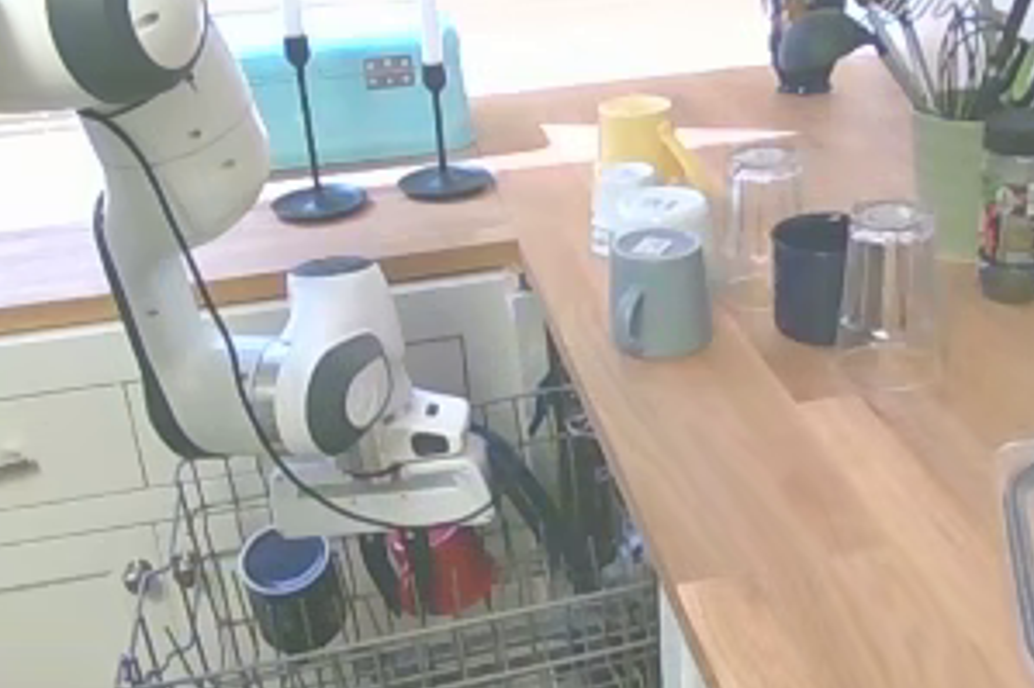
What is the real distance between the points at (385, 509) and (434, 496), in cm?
4.6
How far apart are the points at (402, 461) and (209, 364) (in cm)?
19.7
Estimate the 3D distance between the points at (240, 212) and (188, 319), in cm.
15.9
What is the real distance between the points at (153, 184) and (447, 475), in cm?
40.0
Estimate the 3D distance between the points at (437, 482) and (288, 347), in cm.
21.0
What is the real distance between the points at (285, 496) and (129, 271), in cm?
30.4
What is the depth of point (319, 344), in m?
1.032
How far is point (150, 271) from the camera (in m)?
0.954
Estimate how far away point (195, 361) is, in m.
1.036
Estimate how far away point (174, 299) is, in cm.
99.6
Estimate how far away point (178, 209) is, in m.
0.895
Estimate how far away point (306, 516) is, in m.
1.194
